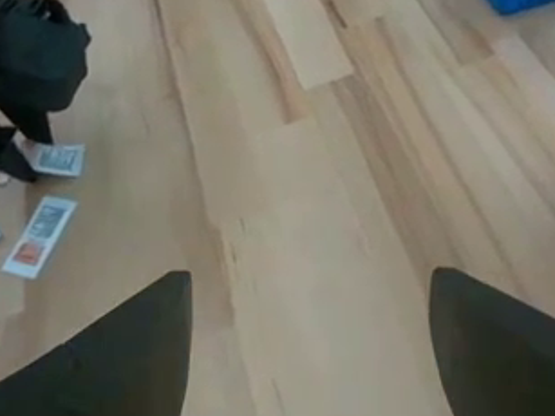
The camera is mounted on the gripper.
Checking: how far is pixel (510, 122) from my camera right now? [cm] 39.0 cm.
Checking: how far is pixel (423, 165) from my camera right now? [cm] 38.7 cm.
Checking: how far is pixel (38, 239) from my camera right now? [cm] 42.3 cm.
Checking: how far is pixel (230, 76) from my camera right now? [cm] 47.3 cm.
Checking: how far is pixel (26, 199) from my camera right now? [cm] 44.9 cm.
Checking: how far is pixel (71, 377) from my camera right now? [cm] 6.4 cm.
